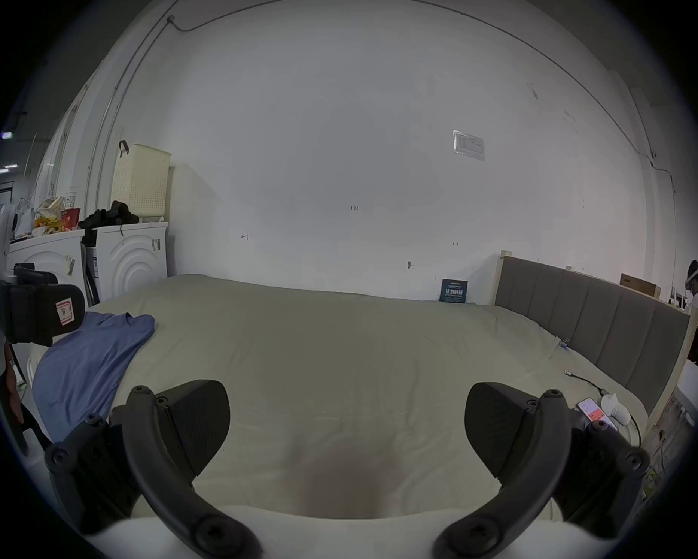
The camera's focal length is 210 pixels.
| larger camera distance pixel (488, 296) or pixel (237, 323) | Pixel (488, 296) |
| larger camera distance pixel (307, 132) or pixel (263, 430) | Pixel (307, 132) |
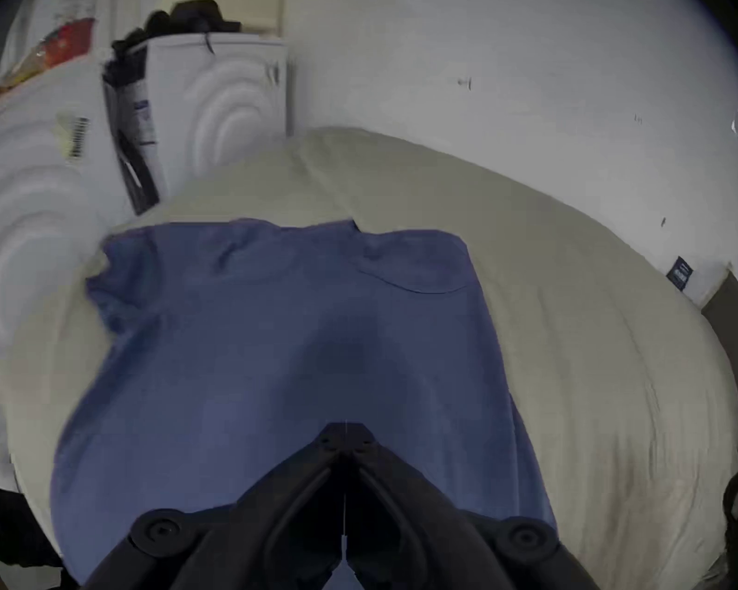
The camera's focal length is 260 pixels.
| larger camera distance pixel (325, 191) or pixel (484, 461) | Pixel (325, 191) |
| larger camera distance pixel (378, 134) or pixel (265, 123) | Pixel (378, 134) |
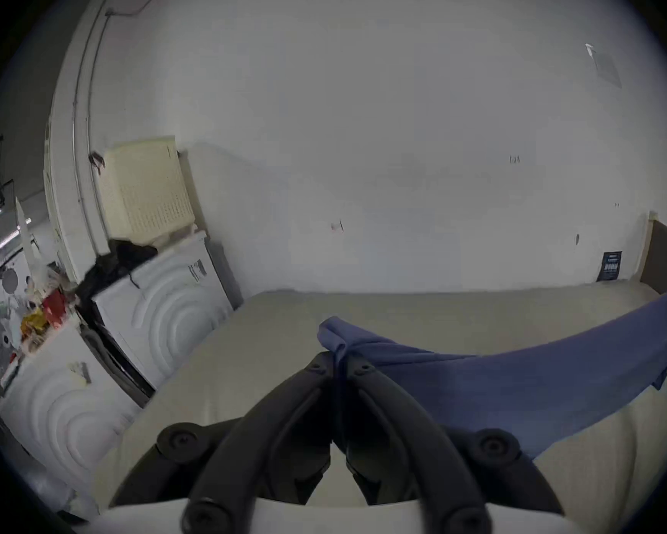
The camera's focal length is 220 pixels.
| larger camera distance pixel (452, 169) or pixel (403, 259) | Pixel (403, 259) |
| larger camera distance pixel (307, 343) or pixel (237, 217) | Pixel (237, 217) |
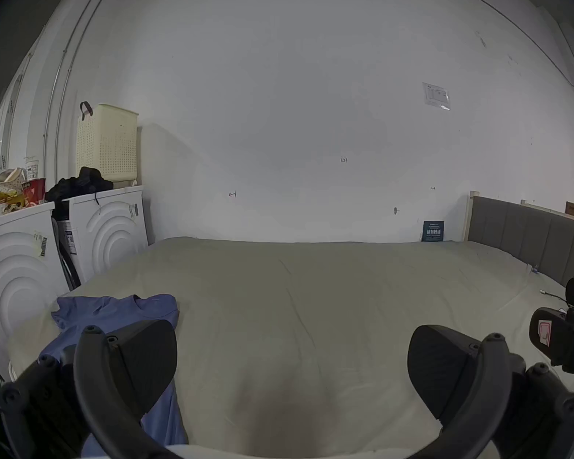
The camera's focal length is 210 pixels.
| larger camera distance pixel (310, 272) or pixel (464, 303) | Pixel (310, 272) |
